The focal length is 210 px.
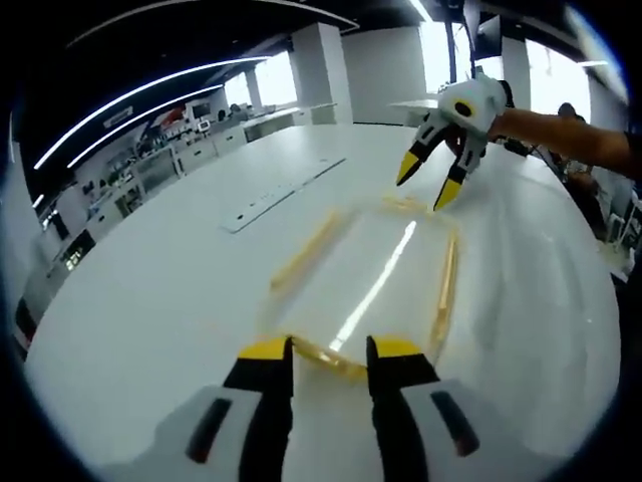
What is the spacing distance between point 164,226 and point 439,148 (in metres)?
0.675

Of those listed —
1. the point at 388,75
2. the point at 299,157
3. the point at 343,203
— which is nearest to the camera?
the point at 343,203

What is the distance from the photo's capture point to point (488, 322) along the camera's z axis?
4.77 inches

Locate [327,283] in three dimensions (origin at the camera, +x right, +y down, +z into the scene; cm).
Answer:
(0.2, 3.9, 18.5)

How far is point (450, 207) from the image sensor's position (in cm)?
24.4

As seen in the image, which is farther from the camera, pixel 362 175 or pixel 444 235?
pixel 362 175

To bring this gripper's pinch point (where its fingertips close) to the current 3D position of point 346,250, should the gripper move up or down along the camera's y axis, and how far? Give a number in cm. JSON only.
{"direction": "up", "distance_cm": 4.0}

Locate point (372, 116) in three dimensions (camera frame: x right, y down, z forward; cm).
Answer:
(110.3, -287.4, 426.3)

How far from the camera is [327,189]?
0.330m

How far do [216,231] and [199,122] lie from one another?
5.524 metres

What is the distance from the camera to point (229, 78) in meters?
4.575

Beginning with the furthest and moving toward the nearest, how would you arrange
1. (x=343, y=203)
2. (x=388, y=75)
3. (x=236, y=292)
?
(x=388, y=75) → (x=343, y=203) → (x=236, y=292)

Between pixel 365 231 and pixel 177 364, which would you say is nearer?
pixel 177 364

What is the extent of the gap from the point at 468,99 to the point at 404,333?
269mm

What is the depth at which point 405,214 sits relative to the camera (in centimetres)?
24.7

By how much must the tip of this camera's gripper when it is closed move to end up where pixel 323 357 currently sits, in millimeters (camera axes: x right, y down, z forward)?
(1, 30, 4)

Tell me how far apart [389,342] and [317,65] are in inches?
184.92

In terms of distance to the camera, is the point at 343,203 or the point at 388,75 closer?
the point at 343,203

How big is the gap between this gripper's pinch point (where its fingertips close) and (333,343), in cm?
3.1

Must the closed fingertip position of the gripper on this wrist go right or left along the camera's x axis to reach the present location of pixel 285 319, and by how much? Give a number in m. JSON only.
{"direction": "left", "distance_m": 0.030}

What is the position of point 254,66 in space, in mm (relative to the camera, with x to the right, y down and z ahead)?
(-2021, -4911, 4239)

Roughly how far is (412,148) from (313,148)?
364 millimetres

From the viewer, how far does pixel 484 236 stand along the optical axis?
0.193m

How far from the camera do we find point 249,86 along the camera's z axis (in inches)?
185.69

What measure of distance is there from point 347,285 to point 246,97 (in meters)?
6.795

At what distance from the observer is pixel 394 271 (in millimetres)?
183

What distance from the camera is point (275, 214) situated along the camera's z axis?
11.66 inches
